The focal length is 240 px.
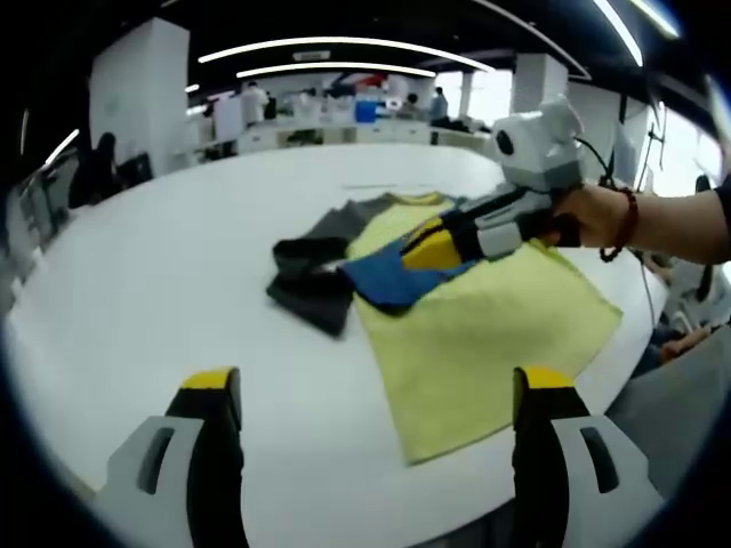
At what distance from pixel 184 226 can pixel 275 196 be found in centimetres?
20.9

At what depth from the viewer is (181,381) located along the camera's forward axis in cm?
15.0

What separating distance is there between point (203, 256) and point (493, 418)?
40.5 centimetres

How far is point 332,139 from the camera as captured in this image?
12.825ft

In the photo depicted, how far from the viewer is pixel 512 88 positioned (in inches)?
122.35

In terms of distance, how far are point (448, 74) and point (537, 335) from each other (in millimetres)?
6954

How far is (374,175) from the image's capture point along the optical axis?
0.60 metres

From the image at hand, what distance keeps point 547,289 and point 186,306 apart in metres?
0.46

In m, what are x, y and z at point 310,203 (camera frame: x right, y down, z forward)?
(-0.122, -0.123, 0.442)

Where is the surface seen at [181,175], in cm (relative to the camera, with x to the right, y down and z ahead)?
(-82.2, -39.6, 73.2)

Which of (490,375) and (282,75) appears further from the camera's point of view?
(282,75)

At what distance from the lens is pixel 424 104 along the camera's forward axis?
4.60 m

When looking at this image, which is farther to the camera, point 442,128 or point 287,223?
point 442,128

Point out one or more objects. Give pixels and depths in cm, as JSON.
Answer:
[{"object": "yellow-green template", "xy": [486, 331], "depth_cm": 21.9}, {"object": "round white table", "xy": [171, 285], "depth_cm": 24.3}, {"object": "garment", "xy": [363, 265], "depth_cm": 28.6}]

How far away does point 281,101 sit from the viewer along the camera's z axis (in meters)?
4.71

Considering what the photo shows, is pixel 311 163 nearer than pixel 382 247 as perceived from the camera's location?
No

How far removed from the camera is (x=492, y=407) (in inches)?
6.15

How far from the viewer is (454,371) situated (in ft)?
0.61
